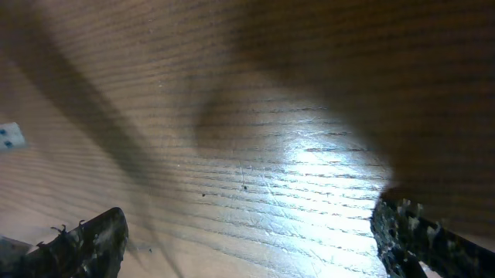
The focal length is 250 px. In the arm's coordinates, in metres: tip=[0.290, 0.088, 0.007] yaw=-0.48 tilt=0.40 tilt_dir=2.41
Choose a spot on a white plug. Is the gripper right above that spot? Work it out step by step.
White plug: pixel (12, 141)
Where the gripper would land: (263, 199)
Gap right in the image ≈ -0.208 m
Gap up in the image ≈ -0.002 m
Image right, in the arm's axes = (cos(yaw), sin(yaw)) = (cos(-0.48), sin(-0.48)) = (0.887, -0.462)
Image up, in the arm's axes = (-sin(yaw), cos(yaw)) = (0.462, 0.887)
Move = gap right * image right + gap up * image up = -0.208 * (0.887, -0.462) + (-0.002) * (0.462, 0.887) = (-0.185, 0.094) m
Goal = tip + move = (0.290, 0.088) + (-0.185, 0.094) = (0.105, 0.182) m
Distance to move = sqrt((-0.185)^2 + 0.094^2) = 0.208 m
Lined up (within 0.02 m)? 0.208 >= 0.02, so no
